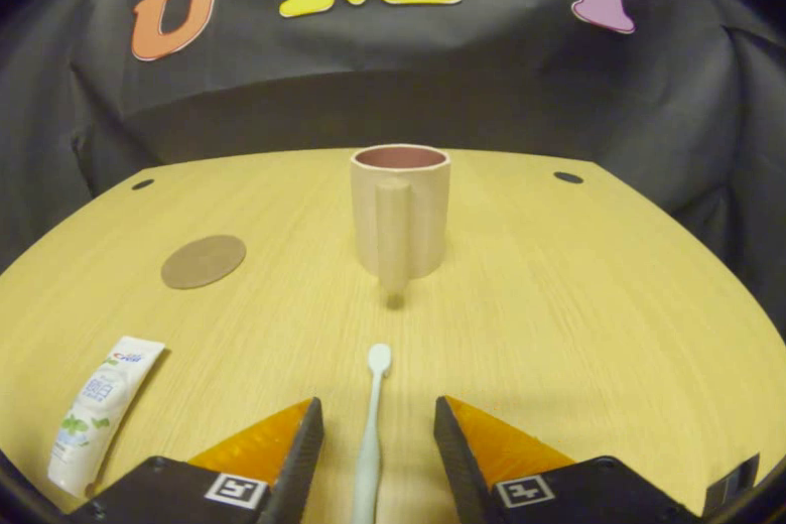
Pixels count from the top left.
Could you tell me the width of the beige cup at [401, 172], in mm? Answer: 70 millimetres
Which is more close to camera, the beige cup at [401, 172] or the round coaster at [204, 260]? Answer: the beige cup
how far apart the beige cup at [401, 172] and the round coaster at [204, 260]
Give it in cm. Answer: 21.6 centimetres
